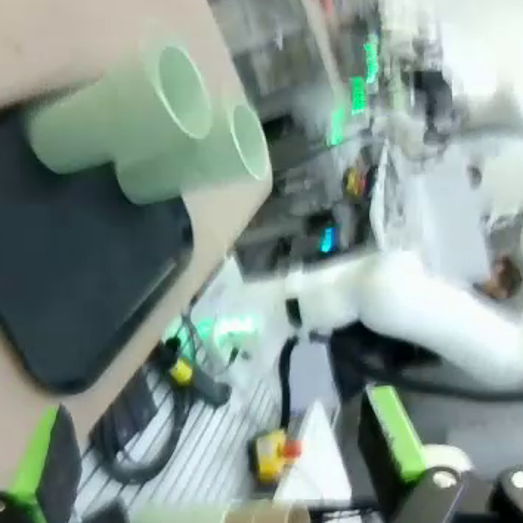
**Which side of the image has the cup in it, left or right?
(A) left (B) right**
(A) left

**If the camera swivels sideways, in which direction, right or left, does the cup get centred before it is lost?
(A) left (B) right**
(A) left

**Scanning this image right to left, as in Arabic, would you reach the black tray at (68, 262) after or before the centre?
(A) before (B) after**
(B) after

